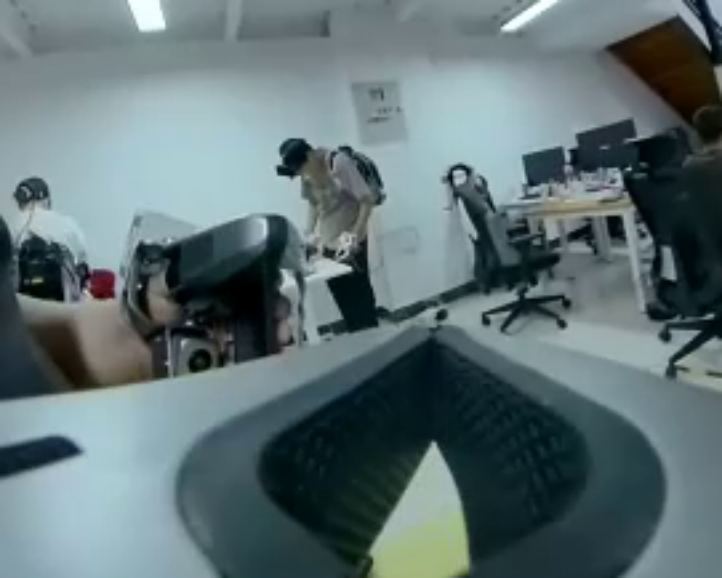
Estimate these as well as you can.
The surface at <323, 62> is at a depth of 3.17 m.
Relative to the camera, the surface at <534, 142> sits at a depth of 3.87 m.
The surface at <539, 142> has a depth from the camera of 3.89 m.
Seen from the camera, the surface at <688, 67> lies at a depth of 3.75 m.
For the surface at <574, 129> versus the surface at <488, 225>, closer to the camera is the surface at <488, 225>.
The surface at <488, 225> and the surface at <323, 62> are 2.09 m apart.
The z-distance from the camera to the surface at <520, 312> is 2.75 m.
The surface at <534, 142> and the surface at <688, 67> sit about 2.85 m from each other.
